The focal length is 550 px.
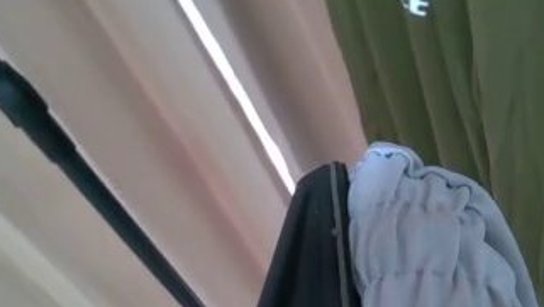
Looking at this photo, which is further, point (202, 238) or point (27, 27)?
point (202, 238)

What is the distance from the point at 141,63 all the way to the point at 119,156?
0.14 metres

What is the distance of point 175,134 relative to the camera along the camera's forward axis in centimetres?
83.7

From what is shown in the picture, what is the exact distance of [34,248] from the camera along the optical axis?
853 millimetres

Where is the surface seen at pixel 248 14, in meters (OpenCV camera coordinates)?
(-0.028, -0.169, 0.702)

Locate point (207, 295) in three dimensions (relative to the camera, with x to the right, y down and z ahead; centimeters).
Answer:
(-11.4, 25.2, 97.4)

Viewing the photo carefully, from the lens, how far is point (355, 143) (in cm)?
87.3

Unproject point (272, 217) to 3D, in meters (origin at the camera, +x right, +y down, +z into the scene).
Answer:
(0.000, 0.105, 0.899)

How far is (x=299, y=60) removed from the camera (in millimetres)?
762

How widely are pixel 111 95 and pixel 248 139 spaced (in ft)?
0.63

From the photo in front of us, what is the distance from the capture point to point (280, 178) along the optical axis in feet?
2.74

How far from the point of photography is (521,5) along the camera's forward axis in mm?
239

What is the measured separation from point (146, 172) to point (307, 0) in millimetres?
337

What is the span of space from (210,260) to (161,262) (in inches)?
14.16

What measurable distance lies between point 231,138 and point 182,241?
0.710 ft

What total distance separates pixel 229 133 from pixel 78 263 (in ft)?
1.13

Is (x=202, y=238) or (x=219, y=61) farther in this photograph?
(x=202, y=238)

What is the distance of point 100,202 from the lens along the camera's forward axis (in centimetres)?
54.1

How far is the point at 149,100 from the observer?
0.80 metres

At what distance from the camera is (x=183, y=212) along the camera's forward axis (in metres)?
0.89
